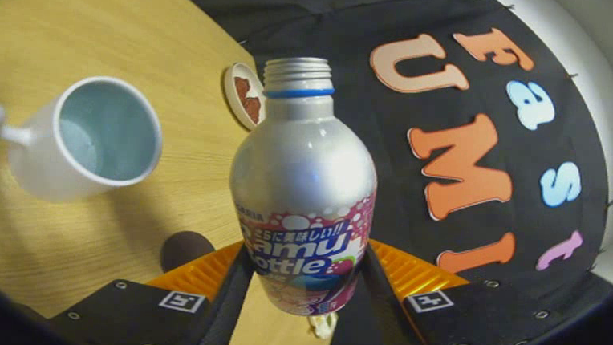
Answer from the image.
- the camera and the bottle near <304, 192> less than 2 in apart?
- no
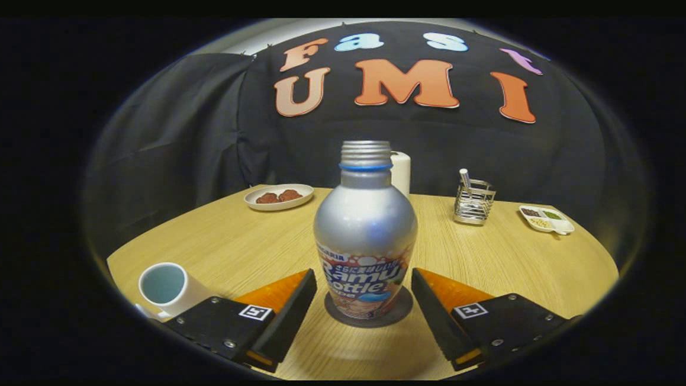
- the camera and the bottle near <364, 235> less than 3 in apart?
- no
